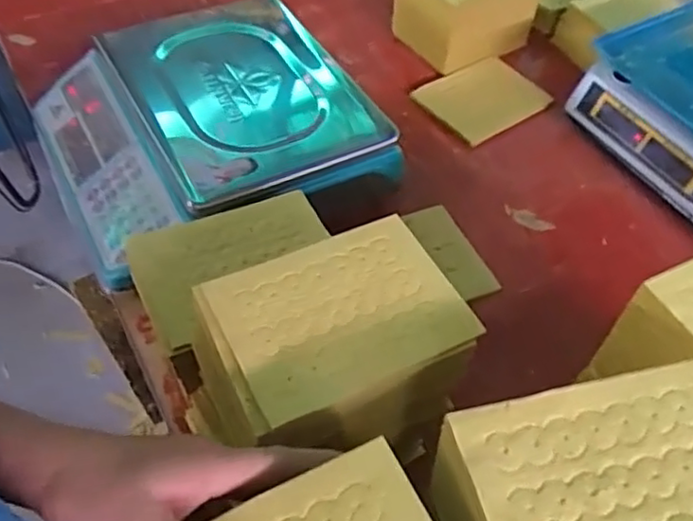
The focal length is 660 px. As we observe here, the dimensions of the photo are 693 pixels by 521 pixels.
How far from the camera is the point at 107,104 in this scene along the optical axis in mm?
690

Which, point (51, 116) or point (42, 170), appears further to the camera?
point (42, 170)

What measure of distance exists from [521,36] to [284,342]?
2.198ft

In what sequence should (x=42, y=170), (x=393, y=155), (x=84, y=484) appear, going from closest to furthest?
(x=84, y=484) < (x=393, y=155) < (x=42, y=170)

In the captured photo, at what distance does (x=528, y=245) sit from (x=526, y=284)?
0.05 metres

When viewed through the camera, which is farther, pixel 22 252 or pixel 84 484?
pixel 22 252

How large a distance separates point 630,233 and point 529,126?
193 mm

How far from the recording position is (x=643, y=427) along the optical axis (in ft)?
1.18

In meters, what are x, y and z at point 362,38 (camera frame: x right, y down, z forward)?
(0.024, -0.335, 0.991)

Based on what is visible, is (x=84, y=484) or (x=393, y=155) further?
(x=393, y=155)

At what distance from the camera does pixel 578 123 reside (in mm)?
832

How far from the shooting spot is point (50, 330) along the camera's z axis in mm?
1565

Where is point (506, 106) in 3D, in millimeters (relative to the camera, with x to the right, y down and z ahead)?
(209, -200, 854)

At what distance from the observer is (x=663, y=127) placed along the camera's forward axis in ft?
2.44

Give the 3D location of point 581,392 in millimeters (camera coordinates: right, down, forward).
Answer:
(133, 75, 371)

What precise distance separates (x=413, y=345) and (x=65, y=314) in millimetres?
1365

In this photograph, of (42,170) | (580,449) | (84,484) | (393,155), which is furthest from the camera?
(42,170)

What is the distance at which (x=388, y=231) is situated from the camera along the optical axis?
0.49 m

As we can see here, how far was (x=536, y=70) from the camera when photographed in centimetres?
91.6

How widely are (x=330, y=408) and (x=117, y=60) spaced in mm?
486

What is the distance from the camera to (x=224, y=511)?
0.33 meters

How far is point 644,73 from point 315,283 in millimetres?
546

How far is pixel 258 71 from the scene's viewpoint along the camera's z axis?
689 millimetres
